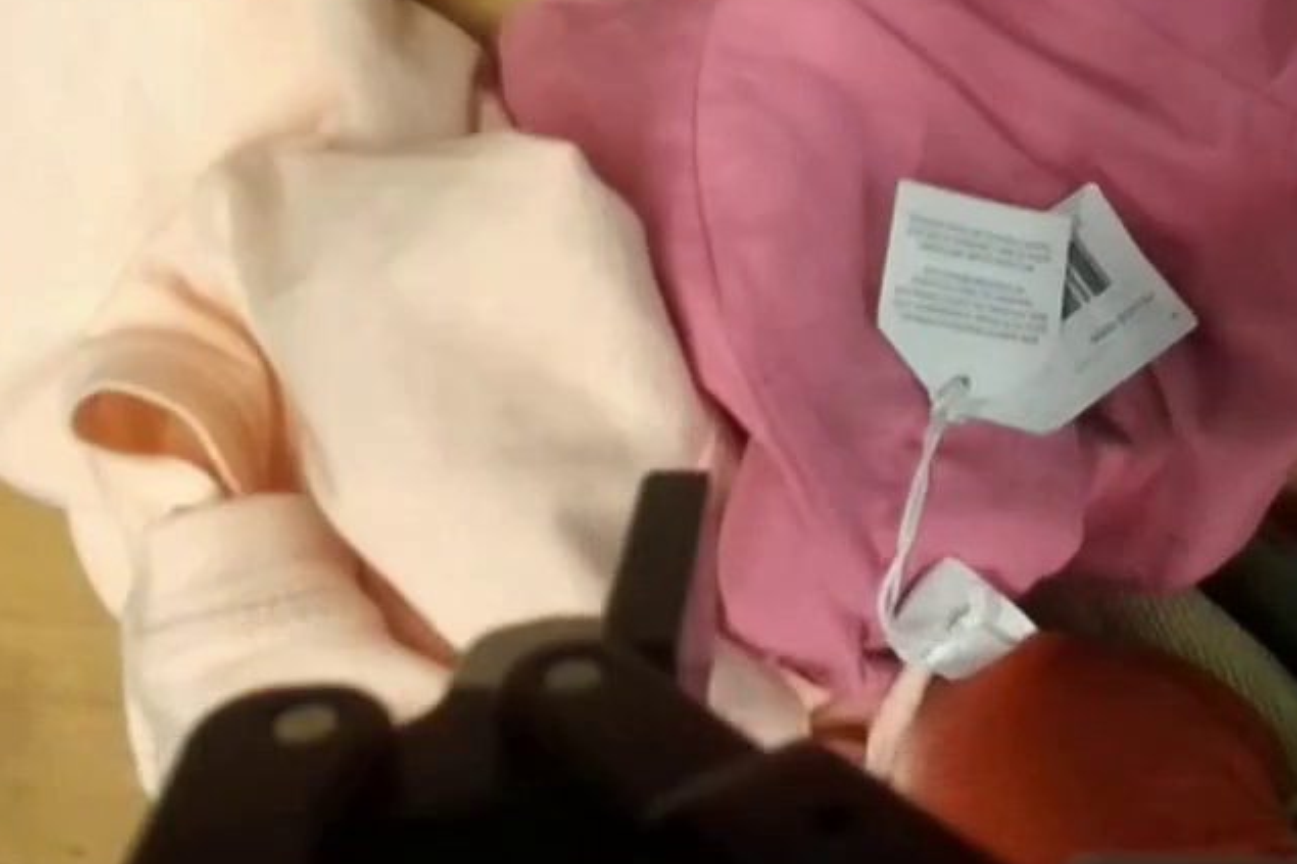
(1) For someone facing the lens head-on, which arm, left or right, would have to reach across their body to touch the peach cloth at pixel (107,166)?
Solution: left
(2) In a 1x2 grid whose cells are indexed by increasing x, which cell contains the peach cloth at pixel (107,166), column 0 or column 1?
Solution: column 0
